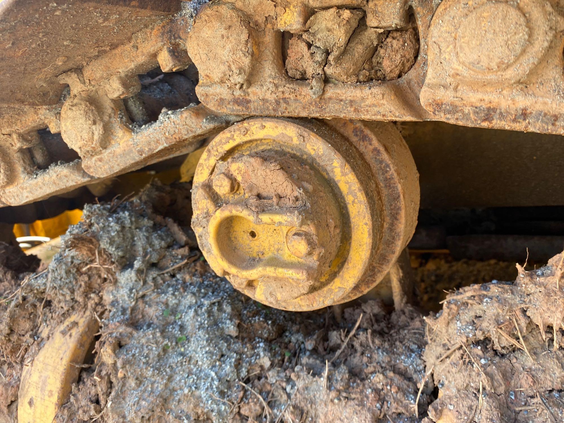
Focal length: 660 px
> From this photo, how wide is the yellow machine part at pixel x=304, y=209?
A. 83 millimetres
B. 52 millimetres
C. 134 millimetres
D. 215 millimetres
D.
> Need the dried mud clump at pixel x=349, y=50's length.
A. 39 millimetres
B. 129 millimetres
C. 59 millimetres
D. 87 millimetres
B.
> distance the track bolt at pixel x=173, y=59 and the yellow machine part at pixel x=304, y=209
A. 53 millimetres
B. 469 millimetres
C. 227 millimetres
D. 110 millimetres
C.
